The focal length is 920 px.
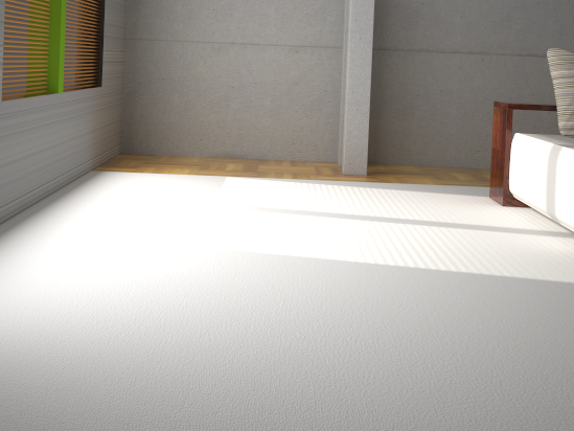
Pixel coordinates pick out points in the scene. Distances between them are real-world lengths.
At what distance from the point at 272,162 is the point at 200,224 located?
10.9ft

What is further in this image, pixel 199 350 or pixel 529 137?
pixel 529 137

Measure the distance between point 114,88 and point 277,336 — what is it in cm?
539

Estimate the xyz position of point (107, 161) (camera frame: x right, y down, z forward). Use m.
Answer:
(-1.57, -0.47, 8.09)

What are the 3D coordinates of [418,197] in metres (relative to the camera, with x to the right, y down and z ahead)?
(0.95, -0.14, 6.74)

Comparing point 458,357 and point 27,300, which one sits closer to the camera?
point 458,357

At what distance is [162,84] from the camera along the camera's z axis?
8677 millimetres

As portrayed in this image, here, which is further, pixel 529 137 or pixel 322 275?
pixel 529 137

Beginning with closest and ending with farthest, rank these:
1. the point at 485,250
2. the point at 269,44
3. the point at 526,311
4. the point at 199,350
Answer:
1. the point at 199,350
2. the point at 526,311
3. the point at 485,250
4. the point at 269,44

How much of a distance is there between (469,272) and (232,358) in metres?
1.71

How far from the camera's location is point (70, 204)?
577cm

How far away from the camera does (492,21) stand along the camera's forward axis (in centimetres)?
861

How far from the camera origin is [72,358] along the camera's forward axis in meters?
2.94

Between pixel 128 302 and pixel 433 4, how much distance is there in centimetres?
584

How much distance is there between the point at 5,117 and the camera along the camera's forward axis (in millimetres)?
4946

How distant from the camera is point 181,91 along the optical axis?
869 centimetres

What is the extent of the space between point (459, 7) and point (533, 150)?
3.17m

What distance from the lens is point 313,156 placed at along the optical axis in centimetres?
881

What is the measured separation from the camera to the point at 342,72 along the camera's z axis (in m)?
8.38

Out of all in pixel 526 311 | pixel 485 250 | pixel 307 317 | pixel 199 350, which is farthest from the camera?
pixel 485 250

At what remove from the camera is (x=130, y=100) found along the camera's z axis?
870 centimetres

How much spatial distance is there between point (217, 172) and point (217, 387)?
16.5ft

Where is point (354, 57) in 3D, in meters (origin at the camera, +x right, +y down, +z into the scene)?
(0.58, -1.33, 7.71)
